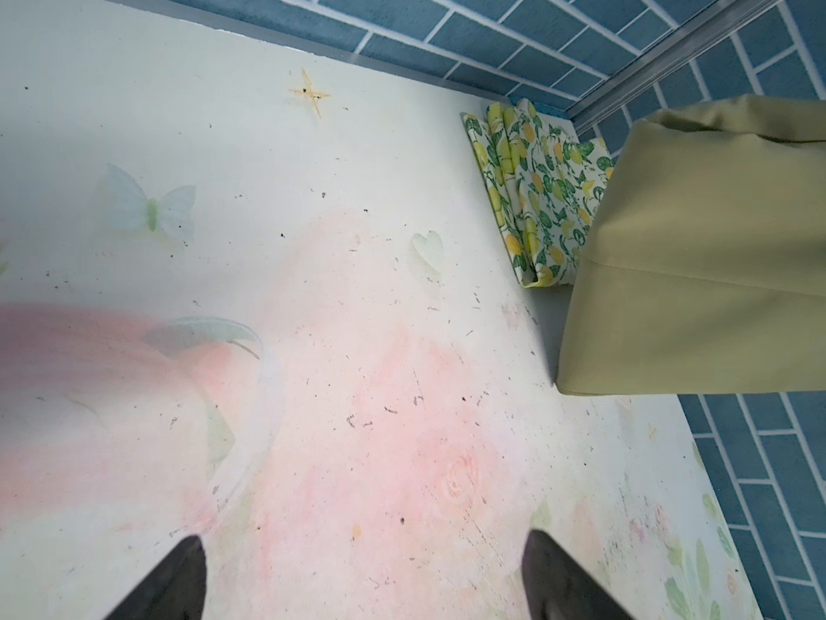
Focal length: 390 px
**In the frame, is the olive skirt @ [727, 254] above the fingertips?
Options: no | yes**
yes

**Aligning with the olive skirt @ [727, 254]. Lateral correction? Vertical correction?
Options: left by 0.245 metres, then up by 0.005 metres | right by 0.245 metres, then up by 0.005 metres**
right by 0.245 metres, then up by 0.005 metres

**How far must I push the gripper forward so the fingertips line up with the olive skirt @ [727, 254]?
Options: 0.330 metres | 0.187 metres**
0.187 metres

